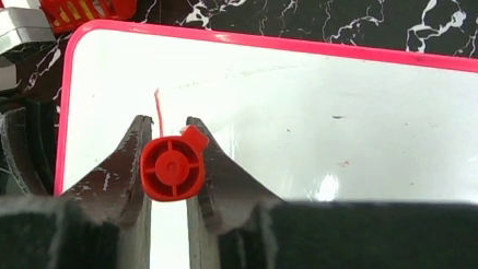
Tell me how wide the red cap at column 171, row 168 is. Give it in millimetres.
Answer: About 14 mm, judging by the image.
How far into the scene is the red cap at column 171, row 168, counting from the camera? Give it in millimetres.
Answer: It's 93 mm away.
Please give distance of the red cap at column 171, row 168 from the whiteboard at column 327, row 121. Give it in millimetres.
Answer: I'd say 150 mm.
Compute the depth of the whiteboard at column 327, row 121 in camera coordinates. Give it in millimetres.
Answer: Roughly 220 mm.
